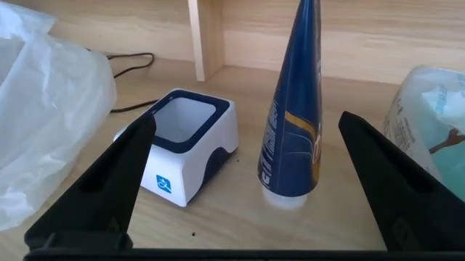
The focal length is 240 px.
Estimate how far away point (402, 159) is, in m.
0.084
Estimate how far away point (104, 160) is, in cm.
8.4
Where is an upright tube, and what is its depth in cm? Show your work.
Position in the image: (295, 109)
Opposite edges: (271, 102), (321, 106)
Size in pixels = √((321 − 271)² + (106 − 102)²) = 50 px
Actual size ≈ 3.2 cm
Distance = focal length × actual size / size in pixels = 240 × 3.2 / 50 = 15.4 cm
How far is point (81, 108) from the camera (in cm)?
25.5
